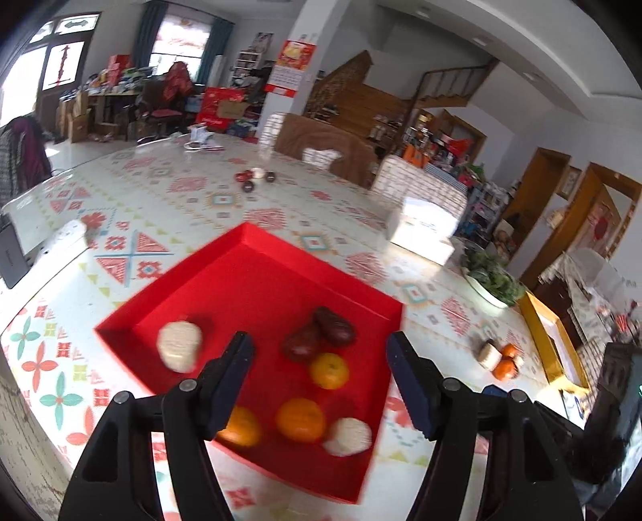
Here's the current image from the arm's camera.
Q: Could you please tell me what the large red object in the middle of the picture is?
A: It is a shallow red tray with raised sides.
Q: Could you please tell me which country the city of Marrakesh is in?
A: Marrakesh is in Morocco.
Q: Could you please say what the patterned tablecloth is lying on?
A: The table
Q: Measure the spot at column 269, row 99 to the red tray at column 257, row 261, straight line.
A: Roughly 2.626 meters.
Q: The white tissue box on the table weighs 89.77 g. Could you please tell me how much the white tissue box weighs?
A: 89.77 g
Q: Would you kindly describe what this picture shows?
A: A black gripper reaches over a patterned table holding a tray of fruit-like items, with a home interior and a wooden staircase in the background.
